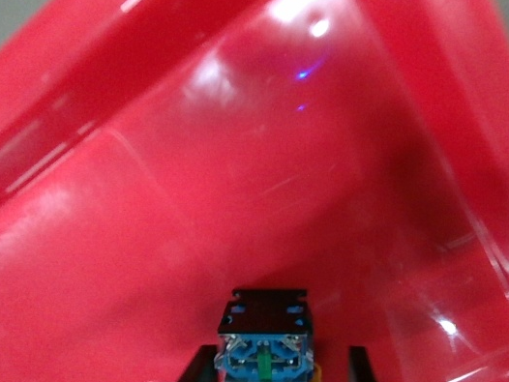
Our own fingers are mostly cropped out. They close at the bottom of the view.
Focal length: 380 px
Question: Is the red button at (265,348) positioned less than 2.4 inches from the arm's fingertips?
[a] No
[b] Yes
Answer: b

